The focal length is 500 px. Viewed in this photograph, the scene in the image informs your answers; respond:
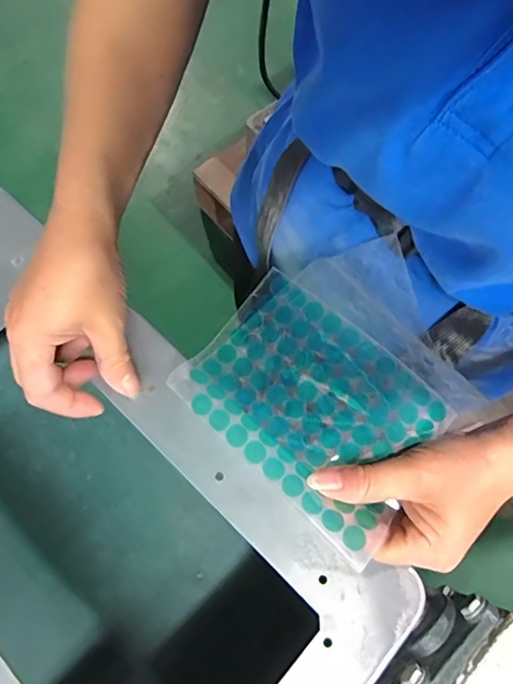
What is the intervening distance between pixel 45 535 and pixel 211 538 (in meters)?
0.138

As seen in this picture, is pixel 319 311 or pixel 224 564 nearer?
pixel 319 311

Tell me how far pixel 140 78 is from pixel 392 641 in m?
0.336

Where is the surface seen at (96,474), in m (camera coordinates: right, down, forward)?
(-0.138, 0.114, 0.433)

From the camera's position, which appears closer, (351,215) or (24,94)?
(351,215)

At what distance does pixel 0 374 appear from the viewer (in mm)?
468

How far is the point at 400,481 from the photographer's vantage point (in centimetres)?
25.4

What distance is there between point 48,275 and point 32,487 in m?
0.245

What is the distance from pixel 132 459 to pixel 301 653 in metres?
0.225

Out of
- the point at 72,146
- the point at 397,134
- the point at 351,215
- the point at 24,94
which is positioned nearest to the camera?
the point at 397,134

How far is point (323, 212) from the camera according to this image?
0.370 metres

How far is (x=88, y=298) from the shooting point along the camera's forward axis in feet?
0.877

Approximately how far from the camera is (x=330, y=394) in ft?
0.929

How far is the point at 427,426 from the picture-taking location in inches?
11.20

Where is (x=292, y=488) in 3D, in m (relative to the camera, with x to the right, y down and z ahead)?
(0.018, 0.075, 0.259)

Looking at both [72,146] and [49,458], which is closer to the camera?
[72,146]

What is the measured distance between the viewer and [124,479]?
0.431 metres

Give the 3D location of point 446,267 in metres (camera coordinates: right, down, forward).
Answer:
(0.112, -0.044, 0.294)

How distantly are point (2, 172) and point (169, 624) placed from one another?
1483 millimetres

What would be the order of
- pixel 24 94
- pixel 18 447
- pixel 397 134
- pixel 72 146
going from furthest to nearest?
pixel 24 94 > pixel 18 447 > pixel 72 146 > pixel 397 134

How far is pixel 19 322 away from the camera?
26.5cm

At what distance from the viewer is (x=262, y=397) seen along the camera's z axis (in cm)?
29.0

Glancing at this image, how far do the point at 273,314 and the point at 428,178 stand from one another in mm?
114
